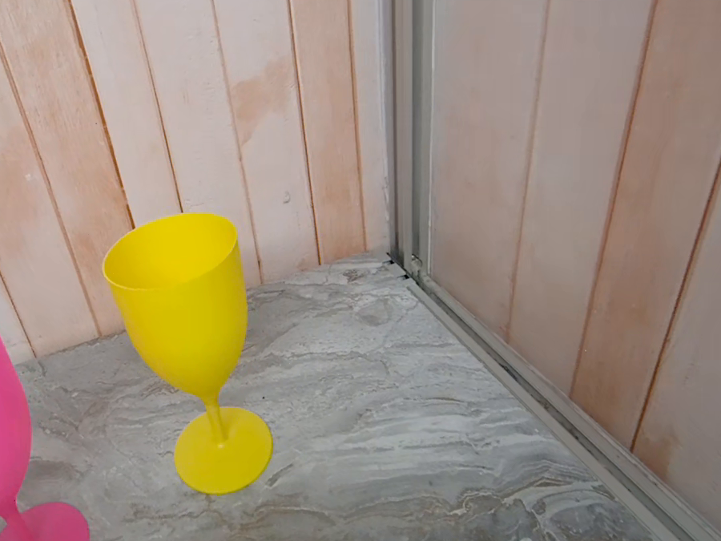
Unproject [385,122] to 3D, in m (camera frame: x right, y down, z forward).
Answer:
(0.019, -0.141, 0.571)

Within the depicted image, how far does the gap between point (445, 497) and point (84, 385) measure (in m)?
0.31

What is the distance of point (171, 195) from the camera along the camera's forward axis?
501mm

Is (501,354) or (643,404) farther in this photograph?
(501,354)

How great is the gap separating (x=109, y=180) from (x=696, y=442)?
476 mm

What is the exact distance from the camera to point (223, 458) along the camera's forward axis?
1.249ft

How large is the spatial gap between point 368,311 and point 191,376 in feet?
0.77

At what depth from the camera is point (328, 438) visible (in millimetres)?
404

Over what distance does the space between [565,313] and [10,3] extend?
49.8cm

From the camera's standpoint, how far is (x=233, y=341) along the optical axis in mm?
315

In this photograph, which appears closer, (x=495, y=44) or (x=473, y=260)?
(x=495, y=44)

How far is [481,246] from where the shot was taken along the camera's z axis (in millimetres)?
551

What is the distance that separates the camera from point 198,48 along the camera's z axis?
0.46 metres

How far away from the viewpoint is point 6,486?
253mm

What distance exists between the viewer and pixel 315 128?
542mm

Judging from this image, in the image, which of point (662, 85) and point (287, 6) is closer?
point (662, 85)

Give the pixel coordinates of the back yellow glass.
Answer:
(179, 294)

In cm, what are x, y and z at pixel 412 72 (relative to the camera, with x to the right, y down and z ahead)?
(4.1, -16.9, 52.0)
